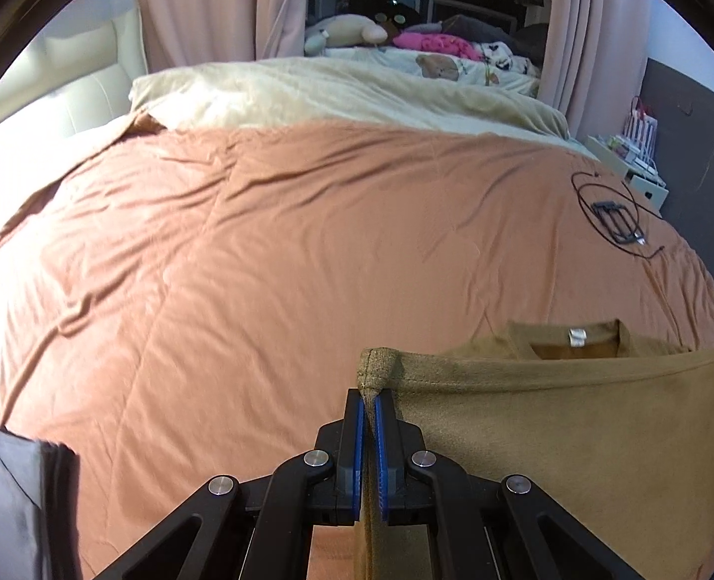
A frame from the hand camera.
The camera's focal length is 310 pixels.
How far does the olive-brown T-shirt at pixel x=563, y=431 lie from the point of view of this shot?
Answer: 15.5 cm
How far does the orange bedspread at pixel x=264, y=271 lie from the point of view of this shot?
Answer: 37.4 cm
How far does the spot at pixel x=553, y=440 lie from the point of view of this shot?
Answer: 15.1 cm
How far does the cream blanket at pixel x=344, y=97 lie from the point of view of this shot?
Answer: 68.8 cm
